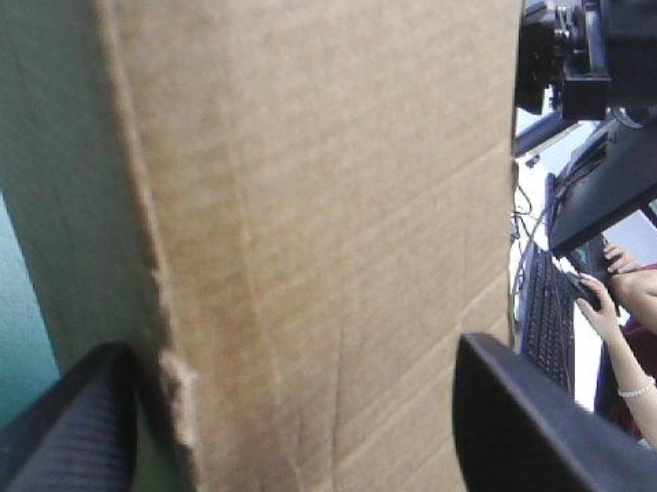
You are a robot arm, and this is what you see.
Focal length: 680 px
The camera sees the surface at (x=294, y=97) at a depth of 0.105 m.
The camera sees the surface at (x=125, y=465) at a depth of 0.112 m.
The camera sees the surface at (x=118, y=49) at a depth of 0.080 m.
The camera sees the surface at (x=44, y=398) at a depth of 0.093 m.
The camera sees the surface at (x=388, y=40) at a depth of 0.118 m.
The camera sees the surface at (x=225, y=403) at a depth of 0.116 m.
